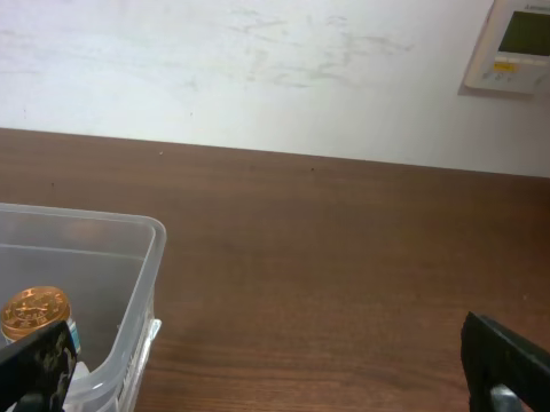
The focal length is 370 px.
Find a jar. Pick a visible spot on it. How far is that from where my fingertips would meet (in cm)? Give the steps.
Where the fingertips would meet: at (251, 341), depth: about 9.5 cm
Jar: at (38, 307), depth: about 23.7 cm
Ahead = object depth - fingertip depth = 23.7 - 9.5 = 14.2 cm
Right of the fingertips: about -13.7 cm
Down from the fingertips: about 3.1 cm
Straight-line distance = sqrt(ahead^2 + right^2 + down^2) = sqrt(14.2^2 + (-13.7)^2 + 3.1^2) = 20.0 cm
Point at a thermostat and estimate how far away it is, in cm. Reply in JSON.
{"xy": [528, 29], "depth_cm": 51.4}
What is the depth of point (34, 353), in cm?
7.4
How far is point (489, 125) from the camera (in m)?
0.602
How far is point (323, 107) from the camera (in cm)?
58.8
